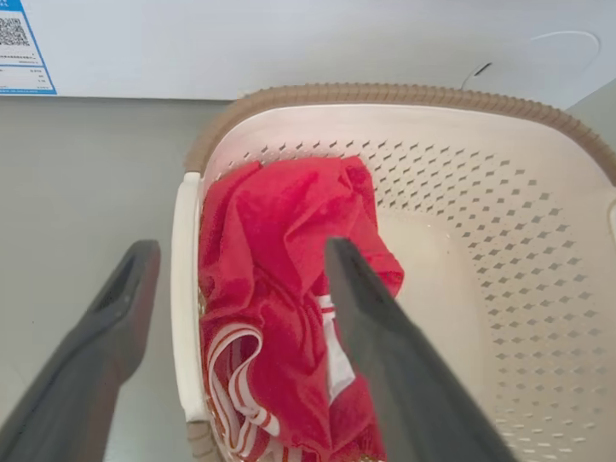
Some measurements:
Compute the depth of the surface at (x=549, y=25) in camera coordinates.
29.8 centimetres
Compute the depth of the surface at (x=306, y=326) in camera coordinates.
27.6 centimetres
Compute the depth of the surface at (x=14, y=128) in camera coordinates.
32.0 centimetres
Compute the depth of the surface at (x=406, y=403) in camera coordinates.
6.9 centimetres
Compute the depth of the surface at (x=217, y=135) in camera coordinates.
22.2 centimetres
Compute the depth of the surface at (x=599, y=410) in camera coordinates.
30.3 centimetres
Quick sanity check: the surface at (x=384, y=121) more than 50 centimetres out from the camera? (Y/N)
N
What's the spatial distance between the surface at (x=217, y=135) and the surface at (x=599, y=410)?
30.1 centimetres
